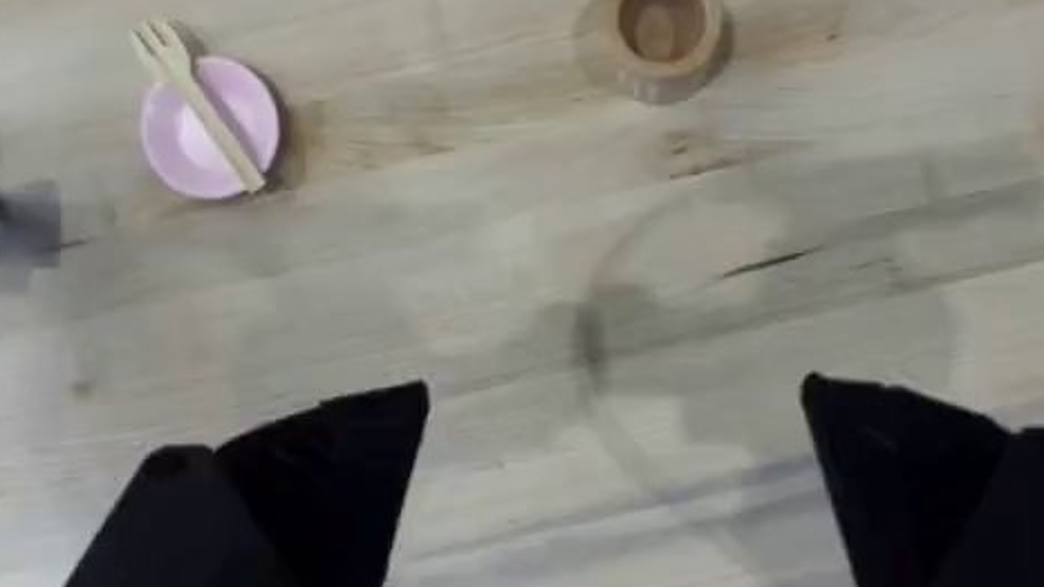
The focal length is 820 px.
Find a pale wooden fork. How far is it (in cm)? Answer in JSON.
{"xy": [157, 41], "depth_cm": 46.7}
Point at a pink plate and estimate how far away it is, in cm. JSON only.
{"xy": [182, 153], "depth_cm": 46.8}
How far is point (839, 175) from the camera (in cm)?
45.5
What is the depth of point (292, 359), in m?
0.475
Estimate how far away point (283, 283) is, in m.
0.474
